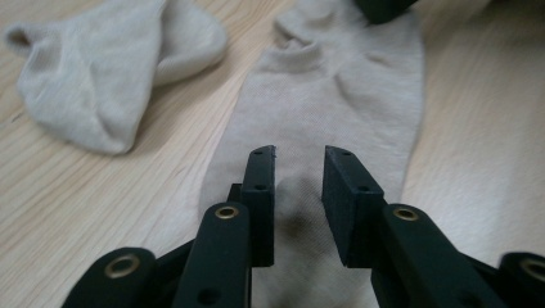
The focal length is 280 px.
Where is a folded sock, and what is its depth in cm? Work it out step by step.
Position in the image: (110, 71)
Endpoints: (23, 100), (225, 49)
Span in the image = √((225 - 23)² + (100 - 49)²) = 208 px
Real span ≈ 9.9 cm
Depth = focal length · real span / span in the image = 280 · 9.9 / 208 = 13.3 cm
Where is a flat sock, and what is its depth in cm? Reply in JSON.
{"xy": [334, 96], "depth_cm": 12.6}
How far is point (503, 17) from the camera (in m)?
0.17
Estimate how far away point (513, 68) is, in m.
0.15
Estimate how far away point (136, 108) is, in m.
0.12
